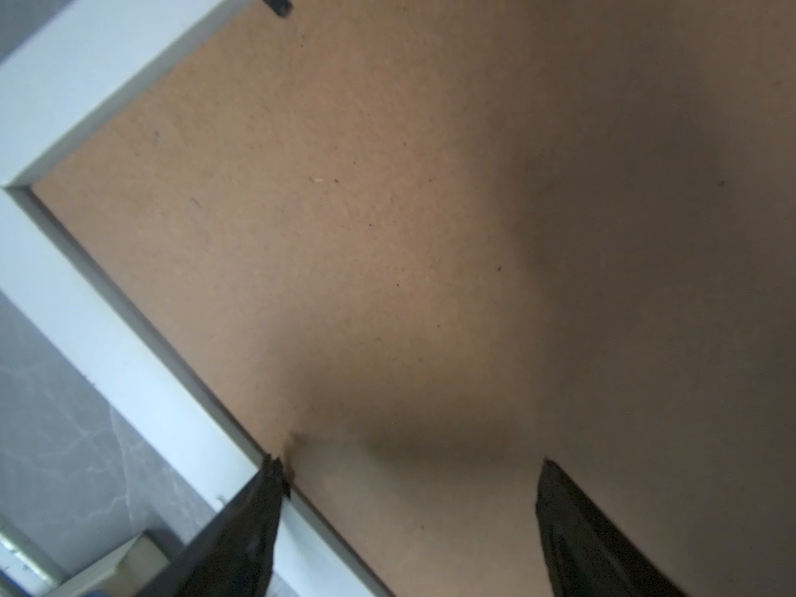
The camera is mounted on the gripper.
the board near 374,233 distance (gripper tips): 6.6 centimeters
